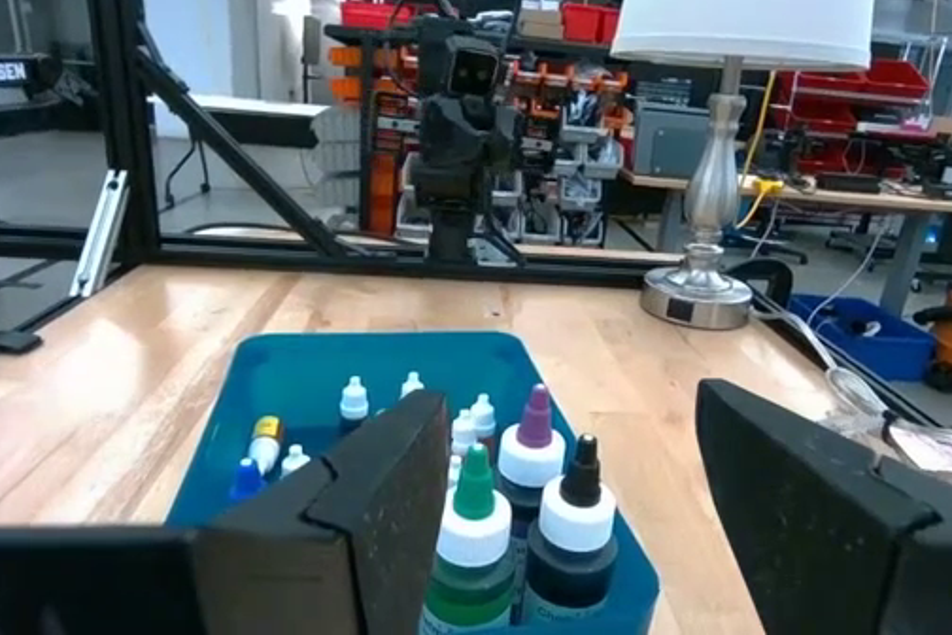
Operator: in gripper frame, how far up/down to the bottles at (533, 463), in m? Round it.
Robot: Move the gripper 0.09 meters down.
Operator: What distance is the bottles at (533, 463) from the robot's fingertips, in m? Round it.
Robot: Distance is 0.15 meters.
